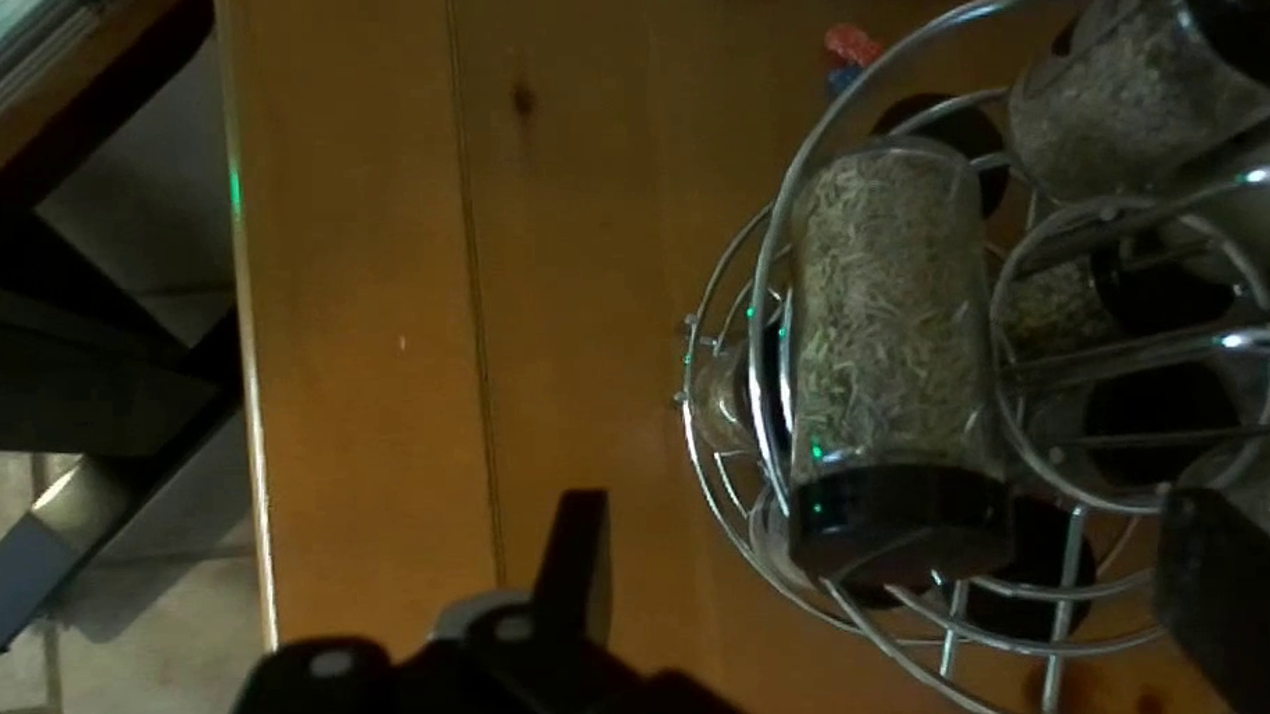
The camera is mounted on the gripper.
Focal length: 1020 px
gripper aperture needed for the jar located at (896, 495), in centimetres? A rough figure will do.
4 cm.

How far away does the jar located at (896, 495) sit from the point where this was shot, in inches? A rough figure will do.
8 in.

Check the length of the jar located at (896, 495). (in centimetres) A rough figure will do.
10 cm.

